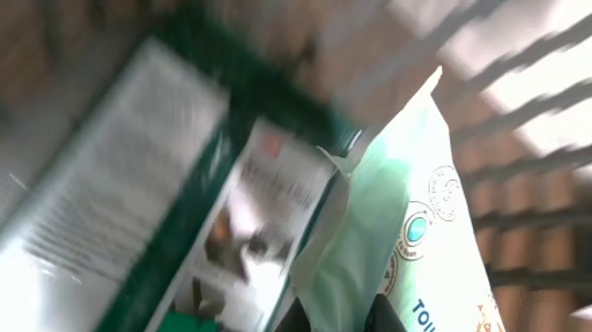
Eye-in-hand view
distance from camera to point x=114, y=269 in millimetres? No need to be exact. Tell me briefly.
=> I'd estimate 221 millimetres.
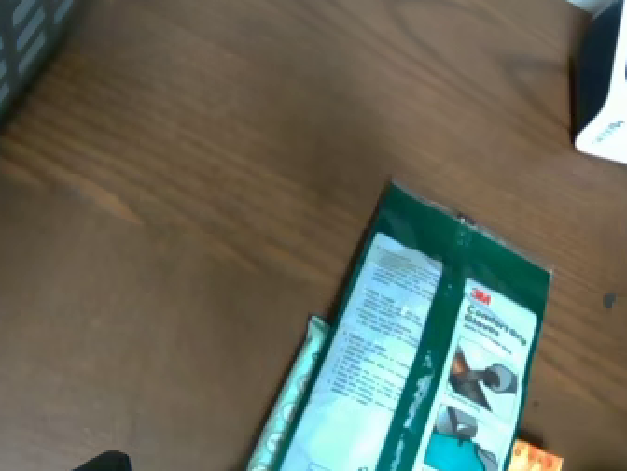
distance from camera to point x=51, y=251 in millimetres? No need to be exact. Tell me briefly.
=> I'd estimate 368 millimetres.
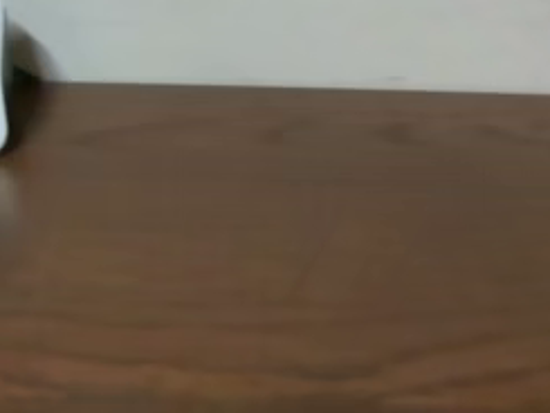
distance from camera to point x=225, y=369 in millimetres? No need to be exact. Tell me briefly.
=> I'd estimate 336 millimetres.
